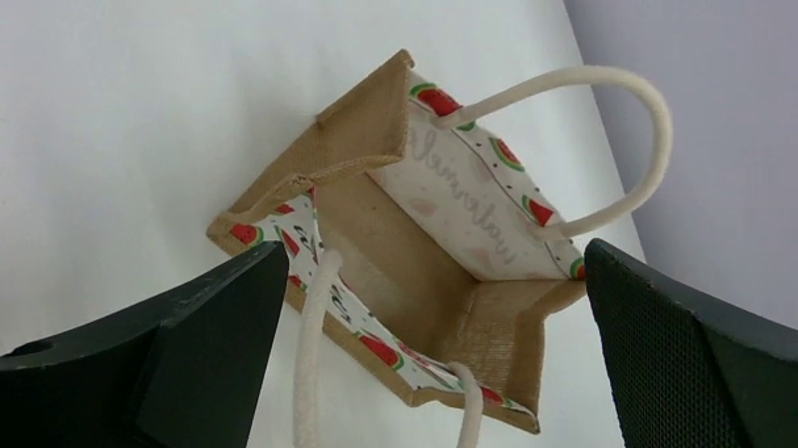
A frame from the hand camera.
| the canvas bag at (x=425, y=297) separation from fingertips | 32 cm |
